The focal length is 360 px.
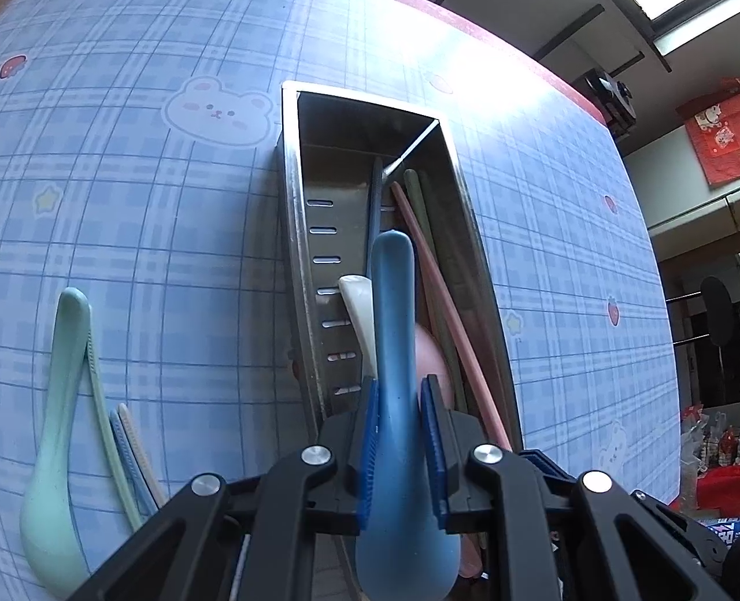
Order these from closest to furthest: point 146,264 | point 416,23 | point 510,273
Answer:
point 146,264 < point 510,273 < point 416,23

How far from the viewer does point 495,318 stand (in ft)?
0.529

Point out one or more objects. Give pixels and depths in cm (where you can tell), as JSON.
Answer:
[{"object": "steel tray", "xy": [297, 208], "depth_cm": 13.2}, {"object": "mint spoon", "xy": [57, 422]}, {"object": "blue spoon", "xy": [398, 393], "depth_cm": 11.8}, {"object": "desk", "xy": [109, 162], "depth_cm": 13.6}]

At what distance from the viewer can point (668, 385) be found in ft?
1.090

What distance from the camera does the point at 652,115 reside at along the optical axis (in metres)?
1.188

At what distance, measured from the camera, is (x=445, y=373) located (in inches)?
6.58

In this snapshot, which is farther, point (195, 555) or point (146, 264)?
point (146, 264)

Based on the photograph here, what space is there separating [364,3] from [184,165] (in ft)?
0.839

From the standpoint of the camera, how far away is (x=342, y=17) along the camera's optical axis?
23.6 centimetres

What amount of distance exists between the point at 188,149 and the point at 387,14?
25.2 centimetres

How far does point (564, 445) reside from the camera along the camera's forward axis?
0.722 ft

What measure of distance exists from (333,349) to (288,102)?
0.117m

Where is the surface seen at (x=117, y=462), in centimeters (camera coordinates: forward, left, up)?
(10.9, 10.7, -6.7)

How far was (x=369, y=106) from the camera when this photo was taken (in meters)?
0.166

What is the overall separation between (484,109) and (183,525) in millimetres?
347

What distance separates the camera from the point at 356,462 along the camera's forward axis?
7.9cm

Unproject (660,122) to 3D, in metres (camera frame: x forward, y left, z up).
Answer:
(1.214, -1.491, 0.946)

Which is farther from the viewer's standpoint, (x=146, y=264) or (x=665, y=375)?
(x=665, y=375)
